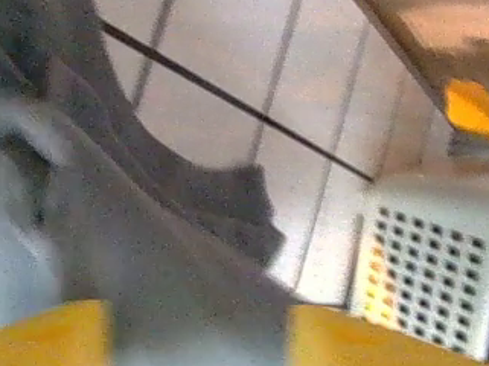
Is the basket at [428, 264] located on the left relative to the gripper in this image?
No
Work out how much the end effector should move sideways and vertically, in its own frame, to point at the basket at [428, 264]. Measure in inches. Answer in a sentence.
The gripper should go 6.3 inches right and 7.9 inches down.
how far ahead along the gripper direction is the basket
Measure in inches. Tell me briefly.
9.9 inches ahead.
